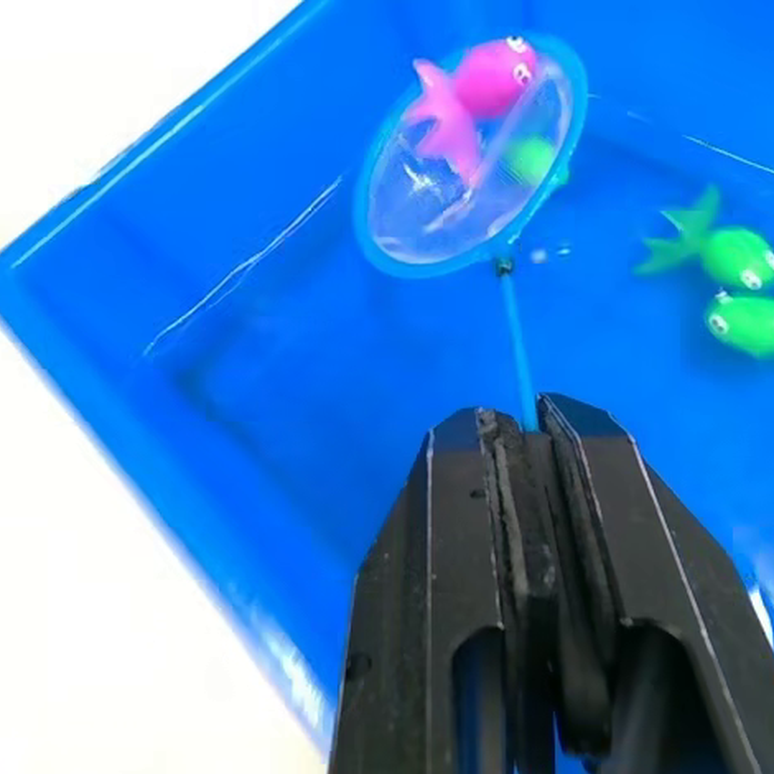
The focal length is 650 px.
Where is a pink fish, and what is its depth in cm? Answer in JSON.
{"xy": [475, 96], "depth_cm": 18.1}
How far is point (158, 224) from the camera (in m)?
0.202
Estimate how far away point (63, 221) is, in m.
0.181
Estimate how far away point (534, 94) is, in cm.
16.9
